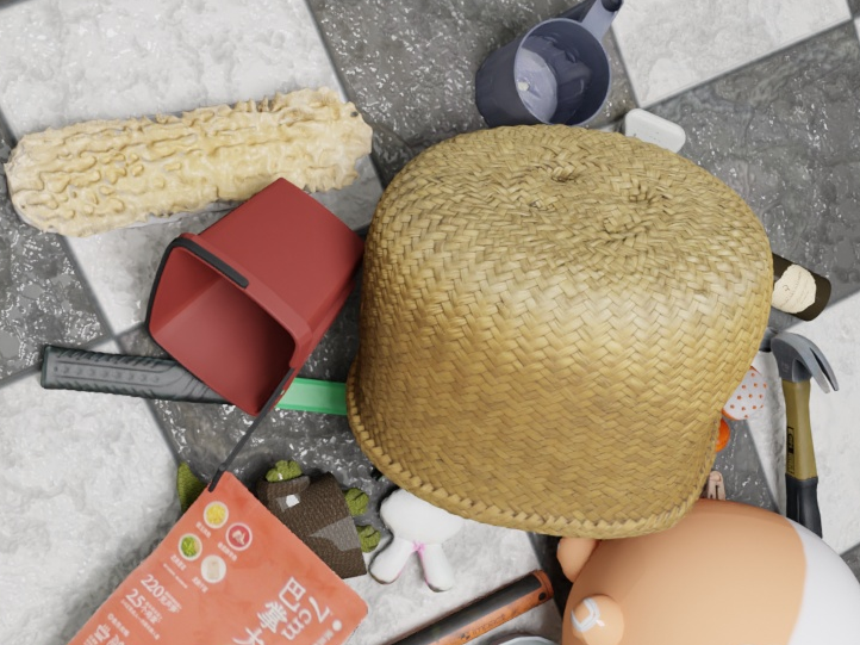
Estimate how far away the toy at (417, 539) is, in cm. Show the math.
Edges: (401, 488), (386, 583)
Physical span: about 8.4 cm
Span in the image = sqrt((401 - 386)^2 + (583 - 488)^2) = 96 px
Focal length: about 1090 px
Distance = focal length * physical span / span in the image = 1090 * 8.4 / 96 = 95.4 cm
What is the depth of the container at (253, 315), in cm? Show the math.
Edges: (356, 270), (213, 477)
Physical span: about 18.3 cm
Span in the image = sqrt((356 - 213)^2 + (477 - 270)^2) = 252 px
Distance = focal length * physical span / span in the image = 1090 * 18.3 / 252 = 79.2 cm
